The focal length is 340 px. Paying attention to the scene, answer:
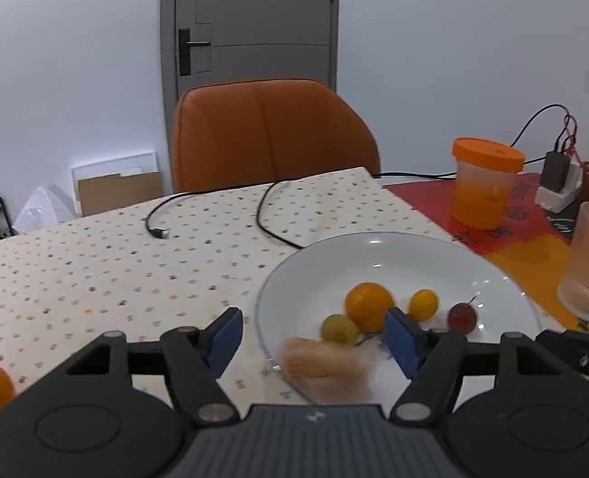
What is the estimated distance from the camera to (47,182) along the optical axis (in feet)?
4.510

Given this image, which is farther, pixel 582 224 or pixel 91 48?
pixel 91 48

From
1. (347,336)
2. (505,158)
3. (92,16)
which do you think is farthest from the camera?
(92,16)

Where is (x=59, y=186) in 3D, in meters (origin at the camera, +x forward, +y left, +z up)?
(1.409, 1.212, 0.264)

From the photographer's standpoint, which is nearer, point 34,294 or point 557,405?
point 557,405

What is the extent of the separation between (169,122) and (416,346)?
5.339 ft

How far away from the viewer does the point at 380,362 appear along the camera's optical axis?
22.1 cm

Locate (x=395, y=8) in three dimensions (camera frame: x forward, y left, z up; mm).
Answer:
(1052, -381, 904)

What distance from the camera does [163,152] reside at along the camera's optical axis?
1548 mm

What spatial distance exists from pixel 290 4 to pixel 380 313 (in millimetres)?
1673

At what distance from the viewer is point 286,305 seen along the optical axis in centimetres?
24.3

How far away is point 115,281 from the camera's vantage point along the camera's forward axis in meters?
0.307

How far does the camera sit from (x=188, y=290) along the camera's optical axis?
0.975ft

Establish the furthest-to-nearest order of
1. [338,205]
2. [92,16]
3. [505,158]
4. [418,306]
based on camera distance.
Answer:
[92,16], [338,205], [505,158], [418,306]

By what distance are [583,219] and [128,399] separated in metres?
0.345

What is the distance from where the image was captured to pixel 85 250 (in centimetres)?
36.0

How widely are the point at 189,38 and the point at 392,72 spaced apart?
936 millimetres

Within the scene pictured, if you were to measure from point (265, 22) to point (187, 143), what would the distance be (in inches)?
48.88

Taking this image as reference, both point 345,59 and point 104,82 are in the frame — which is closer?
point 104,82

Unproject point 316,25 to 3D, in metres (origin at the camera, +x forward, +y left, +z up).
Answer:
(1.470, -0.095, 1.089)

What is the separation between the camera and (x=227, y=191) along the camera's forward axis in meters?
0.500

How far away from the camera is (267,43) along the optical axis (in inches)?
56.97
